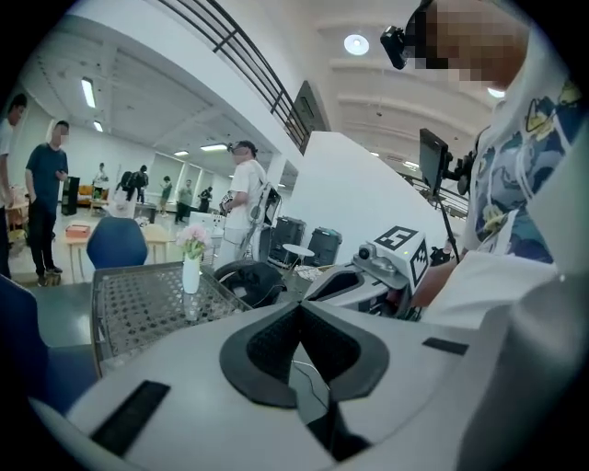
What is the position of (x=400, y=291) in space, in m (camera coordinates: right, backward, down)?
(0.149, -0.162, 0.081)

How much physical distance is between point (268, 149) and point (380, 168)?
2.91 meters

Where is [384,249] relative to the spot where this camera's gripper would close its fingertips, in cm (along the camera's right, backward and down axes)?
(12.8, -8.4, -2.9)

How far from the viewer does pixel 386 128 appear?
173.32 inches

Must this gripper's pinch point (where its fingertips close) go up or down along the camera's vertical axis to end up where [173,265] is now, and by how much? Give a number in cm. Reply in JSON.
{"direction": "down", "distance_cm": 14.1}

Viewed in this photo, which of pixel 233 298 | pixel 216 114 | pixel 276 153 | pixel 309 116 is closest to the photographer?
pixel 233 298

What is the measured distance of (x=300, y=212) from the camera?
3566 mm

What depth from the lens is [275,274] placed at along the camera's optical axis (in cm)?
102.7

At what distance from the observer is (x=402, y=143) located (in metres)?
4.81

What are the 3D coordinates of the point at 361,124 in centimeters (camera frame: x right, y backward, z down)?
(281.4, -477.0, -476.1)

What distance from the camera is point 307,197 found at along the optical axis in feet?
11.51

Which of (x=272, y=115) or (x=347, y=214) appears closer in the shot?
(x=272, y=115)

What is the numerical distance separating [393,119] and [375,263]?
22.195 ft

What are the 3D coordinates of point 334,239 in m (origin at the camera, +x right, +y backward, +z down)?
(0.726, -2.576, 0.103)

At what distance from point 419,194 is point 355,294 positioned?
3.94 metres

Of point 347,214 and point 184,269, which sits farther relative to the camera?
point 347,214

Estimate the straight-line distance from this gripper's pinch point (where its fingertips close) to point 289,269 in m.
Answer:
2.92

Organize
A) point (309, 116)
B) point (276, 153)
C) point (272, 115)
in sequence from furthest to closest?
point (309, 116)
point (276, 153)
point (272, 115)

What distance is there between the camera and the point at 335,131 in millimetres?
4858

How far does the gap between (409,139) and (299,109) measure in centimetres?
487.3

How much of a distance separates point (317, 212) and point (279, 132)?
2.00 metres

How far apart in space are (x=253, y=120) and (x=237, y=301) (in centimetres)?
245.0

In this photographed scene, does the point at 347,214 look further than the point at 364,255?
Yes

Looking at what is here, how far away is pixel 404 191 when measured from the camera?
274.9 centimetres

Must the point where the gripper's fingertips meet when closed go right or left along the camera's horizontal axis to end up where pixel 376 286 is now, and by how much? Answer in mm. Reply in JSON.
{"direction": "right", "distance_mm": 103}

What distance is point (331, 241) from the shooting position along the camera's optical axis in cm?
257.2

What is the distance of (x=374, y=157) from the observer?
2955 mm
